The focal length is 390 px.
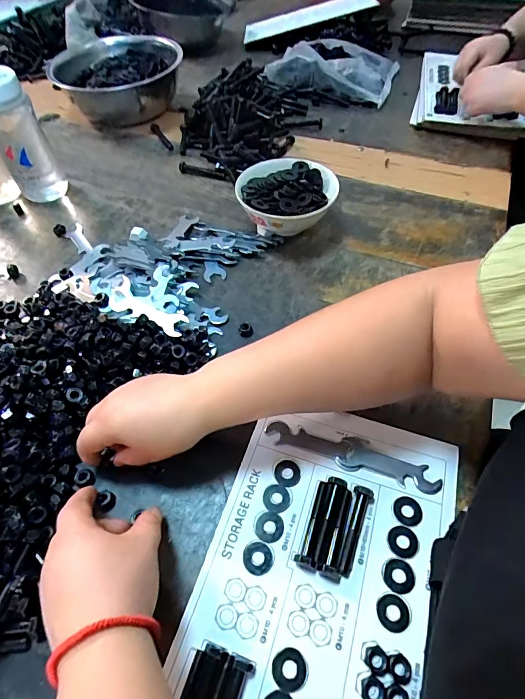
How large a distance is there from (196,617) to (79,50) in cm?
95.9

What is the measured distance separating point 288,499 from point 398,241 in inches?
15.51

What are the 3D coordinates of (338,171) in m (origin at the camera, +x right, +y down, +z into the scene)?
(0.133, -0.311, 0.684)

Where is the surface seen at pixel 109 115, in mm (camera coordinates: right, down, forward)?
(-289, -443, 741)

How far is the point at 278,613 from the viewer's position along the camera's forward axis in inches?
11.99

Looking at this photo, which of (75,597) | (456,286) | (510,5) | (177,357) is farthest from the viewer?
(510,5)

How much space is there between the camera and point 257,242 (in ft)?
1.81

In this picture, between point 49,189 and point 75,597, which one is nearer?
point 75,597

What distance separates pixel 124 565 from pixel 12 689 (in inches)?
5.58

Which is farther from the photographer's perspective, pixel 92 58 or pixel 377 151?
pixel 92 58

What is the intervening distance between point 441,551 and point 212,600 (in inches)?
7.17

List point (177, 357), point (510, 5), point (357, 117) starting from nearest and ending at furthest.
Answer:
point (177, 357)
point (357, 117)
point (510, 5)

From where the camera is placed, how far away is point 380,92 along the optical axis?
0.81 meters

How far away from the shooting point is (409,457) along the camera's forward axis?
1.220 ft

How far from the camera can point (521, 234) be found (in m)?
0.27

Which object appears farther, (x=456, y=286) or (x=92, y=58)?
(x=92, y=58)

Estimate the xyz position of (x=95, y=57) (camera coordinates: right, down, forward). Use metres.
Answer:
(-0.333, -0.582, 0.779)

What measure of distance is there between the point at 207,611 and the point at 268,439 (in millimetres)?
150

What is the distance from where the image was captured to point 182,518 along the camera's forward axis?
13.84 inches

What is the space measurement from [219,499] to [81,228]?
45.8cm

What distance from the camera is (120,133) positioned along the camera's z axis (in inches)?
30.31

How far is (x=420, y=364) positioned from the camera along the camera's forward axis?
0.31 meters

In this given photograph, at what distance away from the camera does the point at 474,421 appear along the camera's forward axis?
0.40 meters
